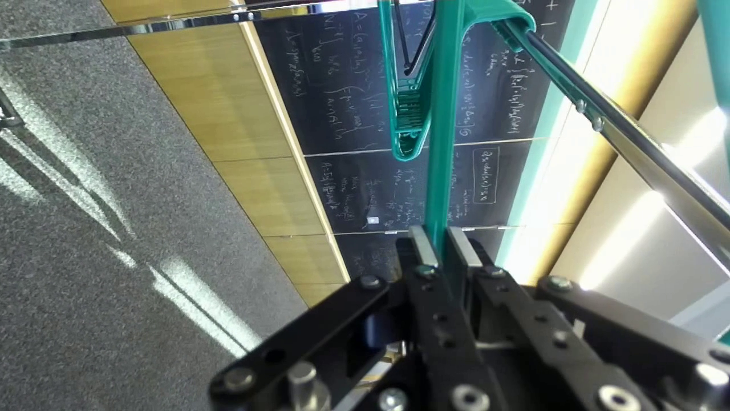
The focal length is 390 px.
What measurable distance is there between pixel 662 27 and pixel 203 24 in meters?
2.07

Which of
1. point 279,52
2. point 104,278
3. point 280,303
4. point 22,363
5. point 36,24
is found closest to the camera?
point 22,363

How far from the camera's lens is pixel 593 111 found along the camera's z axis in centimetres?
35.5

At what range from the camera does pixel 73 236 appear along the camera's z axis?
1636 millimetres

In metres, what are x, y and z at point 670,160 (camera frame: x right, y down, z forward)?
(0.215, -0.031, 0.270)

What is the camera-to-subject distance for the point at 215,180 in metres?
2.83

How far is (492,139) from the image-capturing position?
98.69 inches

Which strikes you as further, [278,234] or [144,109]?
[278,234]

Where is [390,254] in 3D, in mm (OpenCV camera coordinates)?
(304, 486, 3805)

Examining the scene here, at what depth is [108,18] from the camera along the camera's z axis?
188.8cm

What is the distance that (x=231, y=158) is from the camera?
8.969ft

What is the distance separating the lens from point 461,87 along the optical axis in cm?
219.5

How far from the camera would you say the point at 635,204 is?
94.21 inches

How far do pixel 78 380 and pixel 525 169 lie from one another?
2.75 meters

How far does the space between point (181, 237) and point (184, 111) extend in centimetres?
77.7

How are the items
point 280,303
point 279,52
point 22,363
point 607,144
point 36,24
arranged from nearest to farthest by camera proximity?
point 22,363, point 36,24, point 279,52, point 607,144, point 280,303

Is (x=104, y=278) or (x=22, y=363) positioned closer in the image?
(x=22, y=363)

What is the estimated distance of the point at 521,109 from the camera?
2310 mm

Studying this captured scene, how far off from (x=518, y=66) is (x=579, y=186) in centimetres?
122.9

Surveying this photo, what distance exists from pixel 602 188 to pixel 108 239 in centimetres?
306.9

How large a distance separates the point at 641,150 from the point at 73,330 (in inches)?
78.63

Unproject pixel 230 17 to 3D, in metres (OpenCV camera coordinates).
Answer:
(-0.330, -0.481, 1.004)
